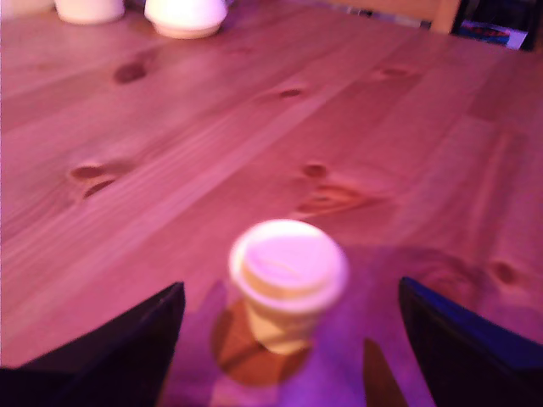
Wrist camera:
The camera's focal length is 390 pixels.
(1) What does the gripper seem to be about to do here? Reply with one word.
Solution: Grasping
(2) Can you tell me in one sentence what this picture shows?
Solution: A small, pale, cup-shaped object with a wider rim on top stands on a knotty wooden surface between two dark gripper fingers, under pinkish-purple light, with a couple of pale objects partly visible at the top left.
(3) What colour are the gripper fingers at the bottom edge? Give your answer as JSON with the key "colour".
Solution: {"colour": "black"}
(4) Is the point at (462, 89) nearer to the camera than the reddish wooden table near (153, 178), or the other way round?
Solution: the reddish wooden table near (153, 178)
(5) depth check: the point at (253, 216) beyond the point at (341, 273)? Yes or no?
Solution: yes
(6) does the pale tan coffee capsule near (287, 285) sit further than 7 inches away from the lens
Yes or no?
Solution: no
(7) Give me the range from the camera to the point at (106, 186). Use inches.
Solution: 8.1 inches
